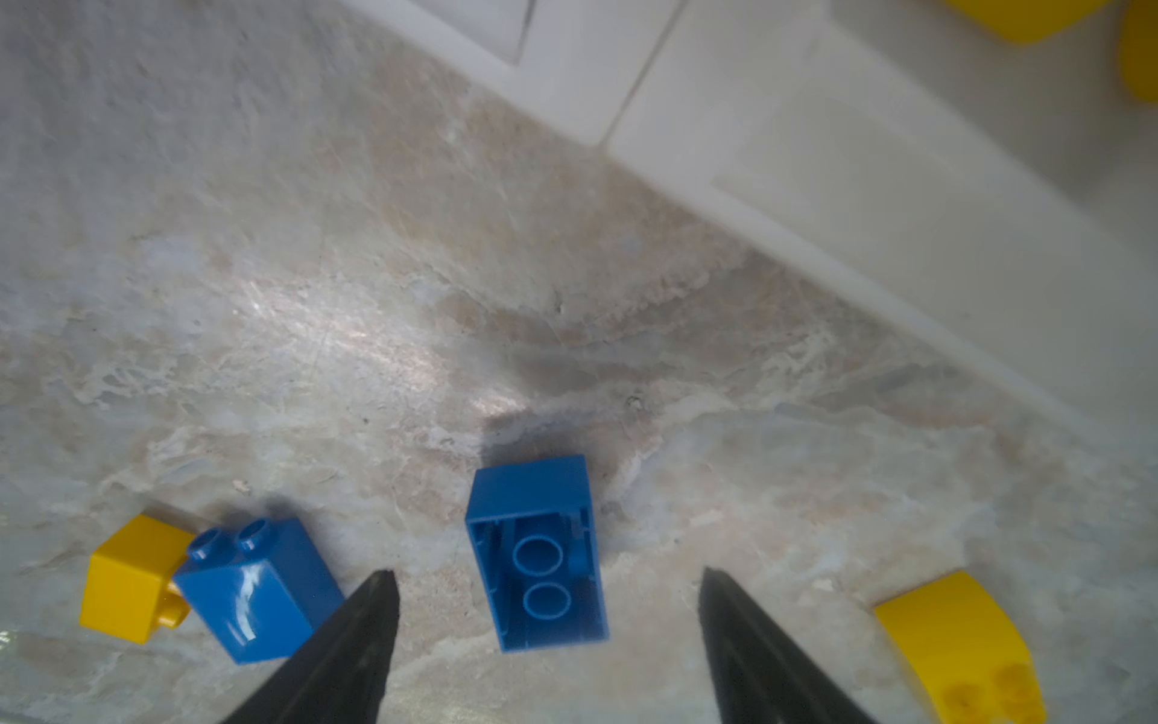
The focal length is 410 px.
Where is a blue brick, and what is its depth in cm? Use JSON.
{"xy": [528, 511], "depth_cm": 10.0}
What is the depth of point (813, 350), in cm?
10.9
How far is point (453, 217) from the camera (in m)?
0.096
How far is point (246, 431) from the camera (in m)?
0.117
